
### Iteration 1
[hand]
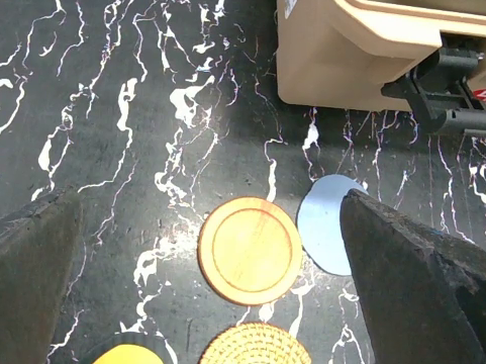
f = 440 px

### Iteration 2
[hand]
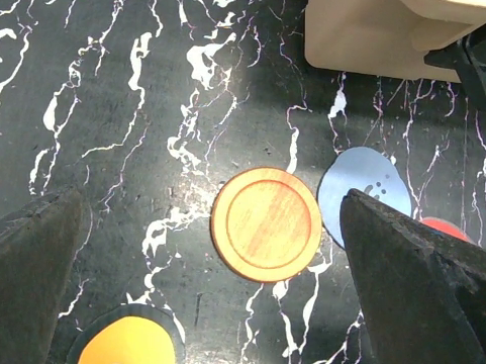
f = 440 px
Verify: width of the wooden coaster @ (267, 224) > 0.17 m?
No
